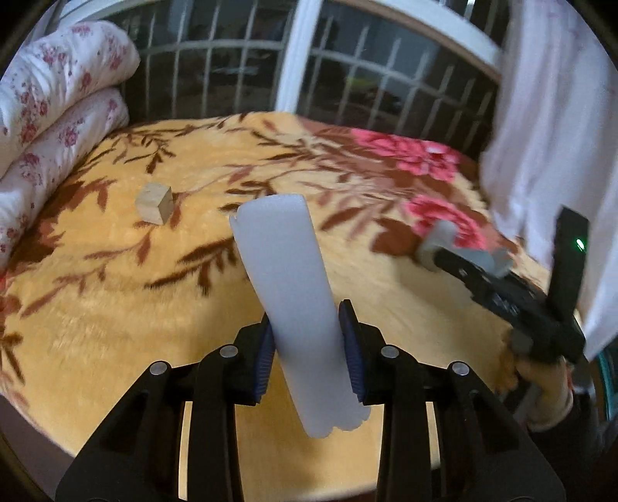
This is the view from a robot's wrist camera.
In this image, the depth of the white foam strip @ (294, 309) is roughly 0.10 m.
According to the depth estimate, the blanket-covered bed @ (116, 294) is 0.16 m from the camera.
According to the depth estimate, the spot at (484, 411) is 0.04 m from the camera.
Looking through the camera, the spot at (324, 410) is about 0.11 m away.
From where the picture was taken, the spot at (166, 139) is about 0.39 m away.
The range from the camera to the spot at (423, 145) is 0.63 m.
